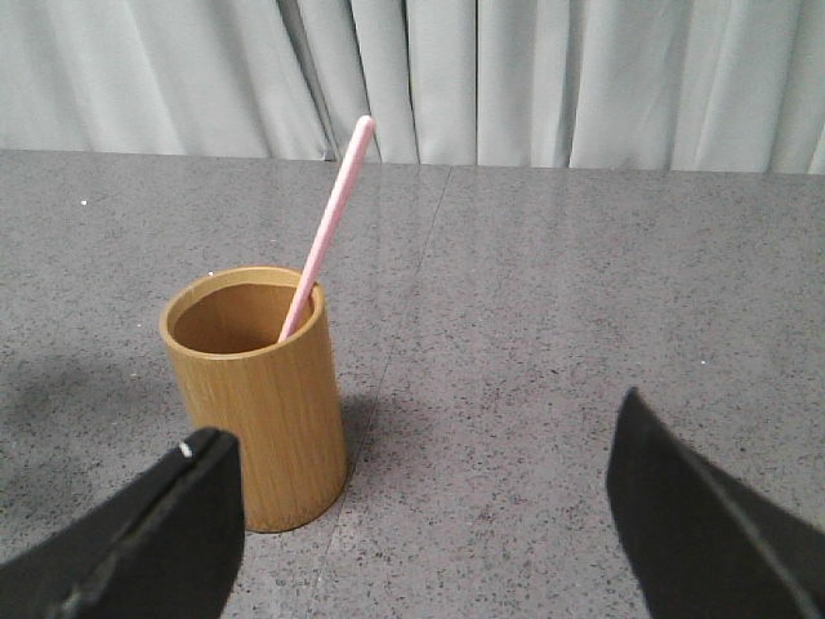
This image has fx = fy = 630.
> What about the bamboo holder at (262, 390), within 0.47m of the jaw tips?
Yes.
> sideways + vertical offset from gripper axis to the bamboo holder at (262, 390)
Left: 0.074m, down: 0.079m.
